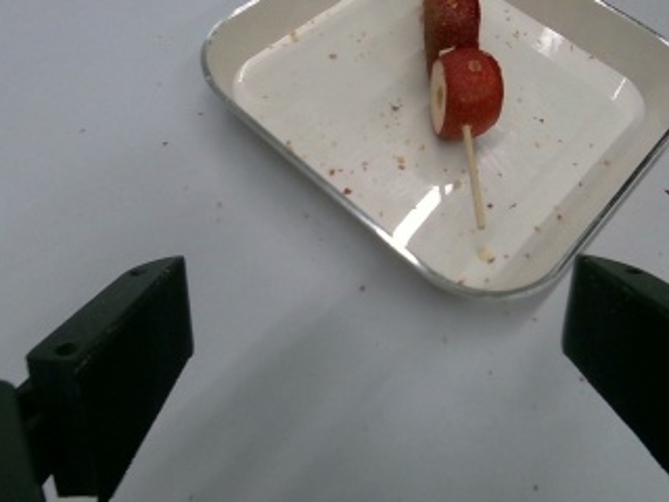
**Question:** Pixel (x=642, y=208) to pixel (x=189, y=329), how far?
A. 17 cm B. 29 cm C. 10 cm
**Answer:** A. 17 cm

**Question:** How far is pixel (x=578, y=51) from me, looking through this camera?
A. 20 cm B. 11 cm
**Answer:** A. 20 cm

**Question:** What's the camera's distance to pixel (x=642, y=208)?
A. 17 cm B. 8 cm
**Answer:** A. 17 cm

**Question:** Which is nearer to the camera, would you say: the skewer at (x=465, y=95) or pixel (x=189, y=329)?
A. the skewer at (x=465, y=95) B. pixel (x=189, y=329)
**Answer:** B. pixel (x=189, y=329)

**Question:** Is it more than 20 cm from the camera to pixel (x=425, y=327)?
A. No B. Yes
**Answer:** A. No

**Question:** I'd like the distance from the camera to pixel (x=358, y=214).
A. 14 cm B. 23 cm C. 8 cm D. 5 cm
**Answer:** A. 14 cm

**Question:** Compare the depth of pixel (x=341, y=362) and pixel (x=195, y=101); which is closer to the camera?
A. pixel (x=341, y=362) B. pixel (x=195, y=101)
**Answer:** A. pixel (x=341, y=362)

